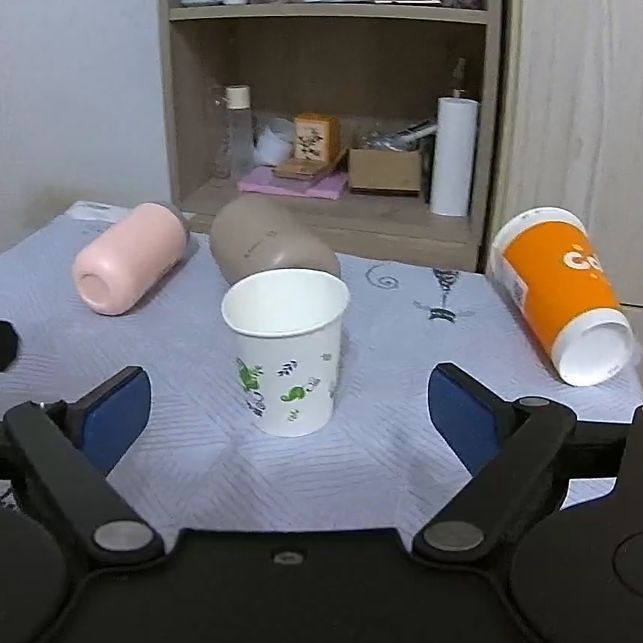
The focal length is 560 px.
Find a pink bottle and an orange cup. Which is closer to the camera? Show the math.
Pink bottle: at (130, 265), depth ≈ 42.1 cm
Orange cup: at (557, 300), depth ≈ 35.7 cm
Comparison: 35.7 < 42.1
Answer: orange cup
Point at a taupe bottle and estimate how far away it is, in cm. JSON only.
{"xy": [272, 242], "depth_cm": 39.5}
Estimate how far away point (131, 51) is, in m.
1.200
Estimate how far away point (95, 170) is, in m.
1.369
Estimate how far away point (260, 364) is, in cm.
29.0
